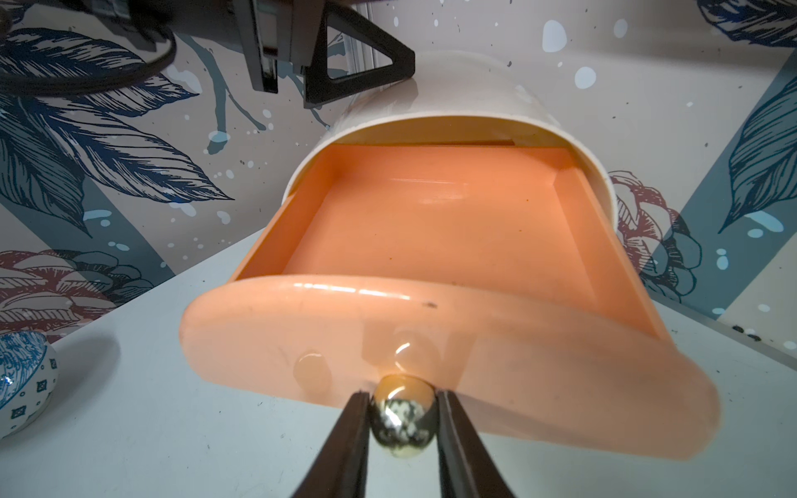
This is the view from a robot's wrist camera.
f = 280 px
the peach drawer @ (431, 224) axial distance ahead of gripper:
9.9 cm
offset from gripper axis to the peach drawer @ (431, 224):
1.8 cm to the right and 2.1 cm up
